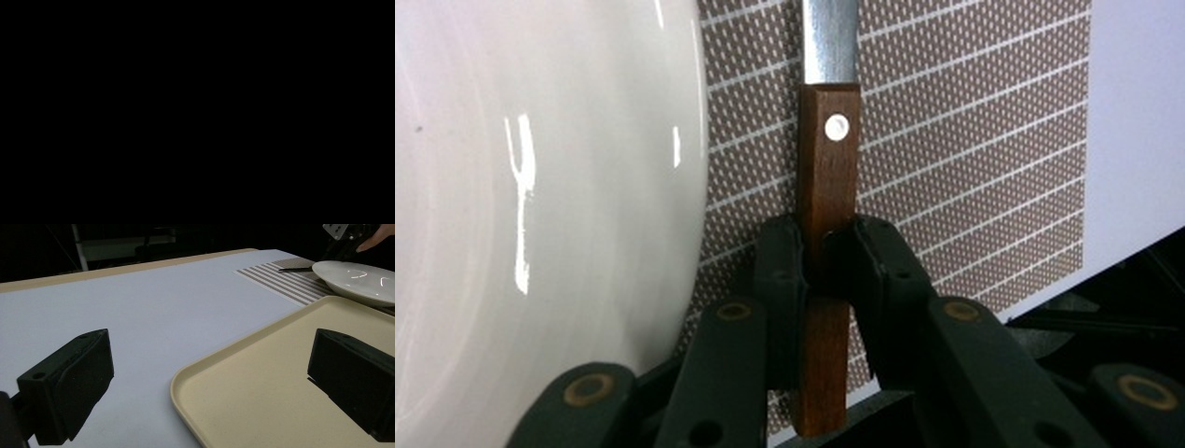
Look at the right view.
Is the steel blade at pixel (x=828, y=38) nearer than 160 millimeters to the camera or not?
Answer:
yes
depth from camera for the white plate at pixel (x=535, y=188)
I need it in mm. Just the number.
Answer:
58
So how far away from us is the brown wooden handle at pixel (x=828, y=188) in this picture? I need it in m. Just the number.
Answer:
0.084
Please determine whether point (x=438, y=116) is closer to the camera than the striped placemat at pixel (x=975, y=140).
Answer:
yes
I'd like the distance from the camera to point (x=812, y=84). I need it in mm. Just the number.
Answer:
80
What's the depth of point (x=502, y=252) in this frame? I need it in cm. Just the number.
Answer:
6.1
